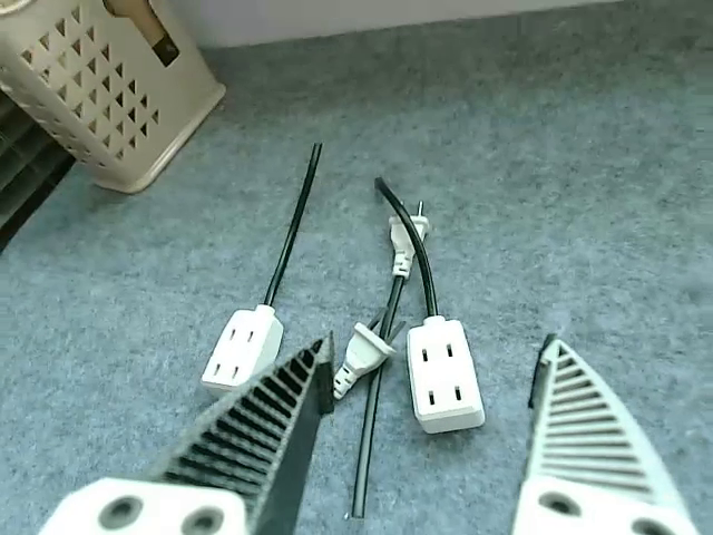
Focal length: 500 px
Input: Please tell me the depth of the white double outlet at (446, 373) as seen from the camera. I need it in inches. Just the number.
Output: 8.7
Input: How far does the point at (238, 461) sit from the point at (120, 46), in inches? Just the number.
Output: 15.4
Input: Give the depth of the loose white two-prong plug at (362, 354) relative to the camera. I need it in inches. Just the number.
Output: 10.0
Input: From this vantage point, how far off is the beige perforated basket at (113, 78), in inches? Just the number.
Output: 15.1
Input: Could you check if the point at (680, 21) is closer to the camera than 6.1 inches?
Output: No.
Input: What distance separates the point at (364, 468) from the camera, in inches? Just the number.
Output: 8.9
